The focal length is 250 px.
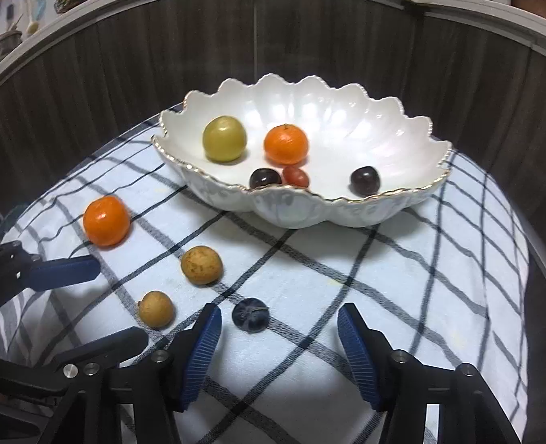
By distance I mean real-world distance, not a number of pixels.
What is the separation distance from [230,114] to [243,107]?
0.072 feet

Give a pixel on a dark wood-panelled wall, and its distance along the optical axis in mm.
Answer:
(316, 36), 488 mm

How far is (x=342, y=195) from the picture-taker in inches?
8.58

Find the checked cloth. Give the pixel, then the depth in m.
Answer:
(417, 285), 0.154 m

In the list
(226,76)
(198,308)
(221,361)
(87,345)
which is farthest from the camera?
(226,76)

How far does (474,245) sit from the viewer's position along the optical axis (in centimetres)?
17.7

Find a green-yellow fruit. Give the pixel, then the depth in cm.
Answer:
(224, 138), 23.2 cm

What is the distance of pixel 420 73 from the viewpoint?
50.7cm

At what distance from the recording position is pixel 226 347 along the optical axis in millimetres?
129

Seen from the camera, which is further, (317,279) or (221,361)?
(317,279)

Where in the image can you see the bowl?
(417, 193)

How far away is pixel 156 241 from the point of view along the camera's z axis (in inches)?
7.38

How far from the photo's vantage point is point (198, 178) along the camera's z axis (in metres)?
0.14

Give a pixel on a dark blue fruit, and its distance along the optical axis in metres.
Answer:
(251, 314), 0.132 metres

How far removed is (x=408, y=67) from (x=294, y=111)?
1.727 ft

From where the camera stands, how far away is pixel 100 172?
10.44 inches

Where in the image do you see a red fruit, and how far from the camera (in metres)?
(296, 175), 0.211 metres

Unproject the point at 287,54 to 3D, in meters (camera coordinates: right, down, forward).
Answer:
(0.033, -0.420, 0.521)

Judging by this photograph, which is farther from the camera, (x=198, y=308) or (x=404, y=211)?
(x=404, y=211)

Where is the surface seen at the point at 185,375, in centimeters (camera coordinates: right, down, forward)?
(-3.0, 5.1, 6.8)

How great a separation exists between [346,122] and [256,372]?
0.999 feet

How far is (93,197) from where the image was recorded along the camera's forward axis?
230 mm

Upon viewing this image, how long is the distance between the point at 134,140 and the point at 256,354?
345mm
